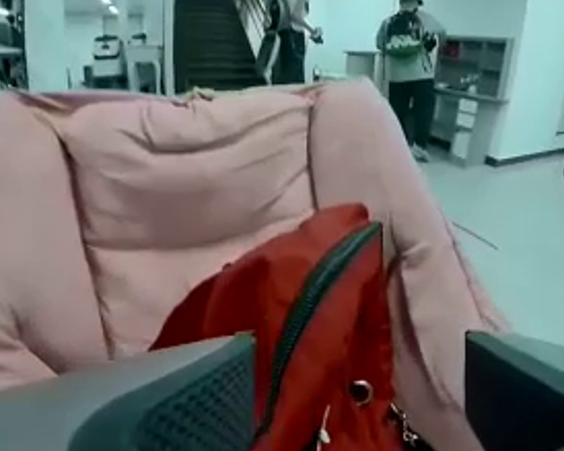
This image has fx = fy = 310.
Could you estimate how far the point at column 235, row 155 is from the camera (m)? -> The point at column 235, row 155 sits 0.46 m from the camera.
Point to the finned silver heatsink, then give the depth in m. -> I don't see the finned silver heatsink anywhere in the frame.
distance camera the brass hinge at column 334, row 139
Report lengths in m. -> I can't see the brass hinge here.
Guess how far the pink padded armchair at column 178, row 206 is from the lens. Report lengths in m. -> The camera sees the pink padded armchair at column 178, row 206 at a depth of 0.45 m.
